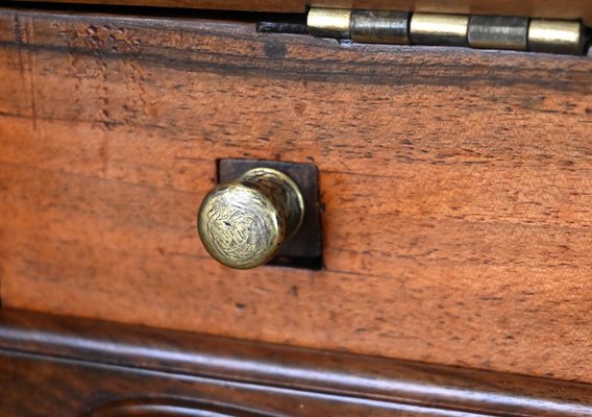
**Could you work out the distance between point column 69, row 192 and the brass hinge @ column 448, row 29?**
9.0 cm

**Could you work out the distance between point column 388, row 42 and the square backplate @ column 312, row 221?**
4.1 cm

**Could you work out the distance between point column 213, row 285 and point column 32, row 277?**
4.1 cm

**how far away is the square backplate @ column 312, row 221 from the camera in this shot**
29.1 cm

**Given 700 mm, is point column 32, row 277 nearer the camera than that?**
yes

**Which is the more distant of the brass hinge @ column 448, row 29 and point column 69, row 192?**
point column 69, row 192

